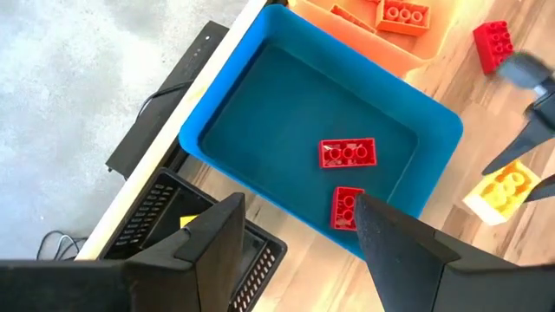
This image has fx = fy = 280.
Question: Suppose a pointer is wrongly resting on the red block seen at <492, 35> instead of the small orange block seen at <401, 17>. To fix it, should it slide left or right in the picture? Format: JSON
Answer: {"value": "left"}

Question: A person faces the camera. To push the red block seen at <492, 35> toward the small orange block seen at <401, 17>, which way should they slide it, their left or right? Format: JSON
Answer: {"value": "right"}

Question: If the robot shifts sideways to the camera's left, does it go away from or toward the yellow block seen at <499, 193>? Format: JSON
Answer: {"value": "away from"}

